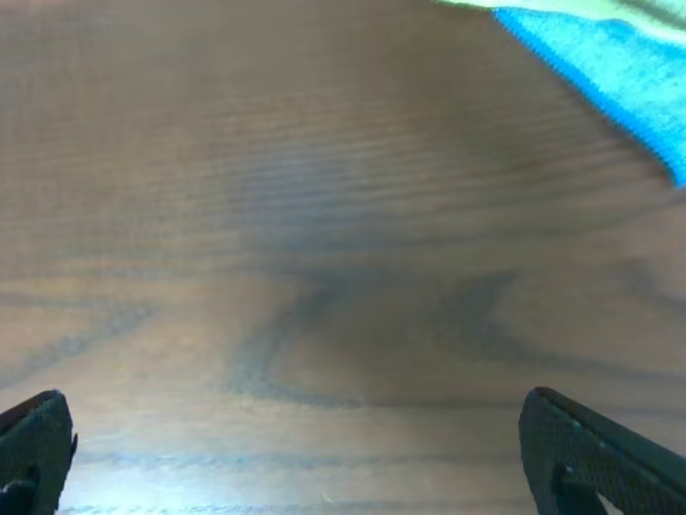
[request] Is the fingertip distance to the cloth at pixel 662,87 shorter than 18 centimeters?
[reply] nope
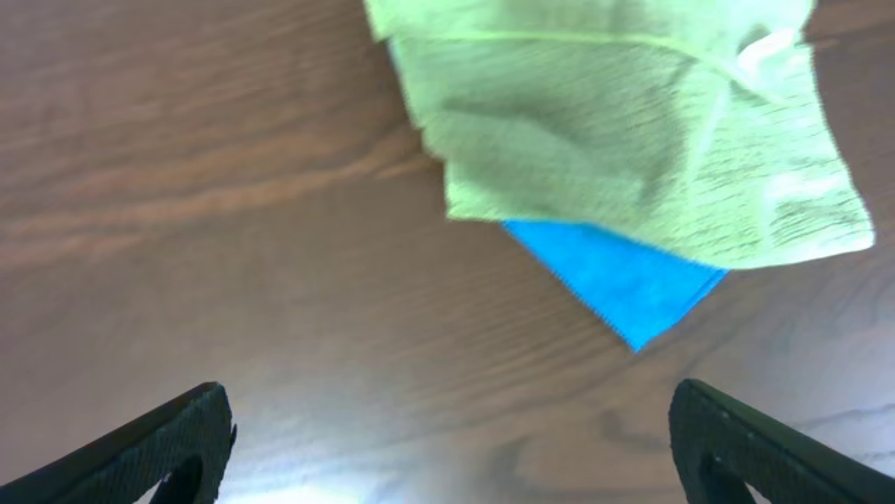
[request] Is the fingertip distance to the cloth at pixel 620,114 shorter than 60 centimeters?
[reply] yep
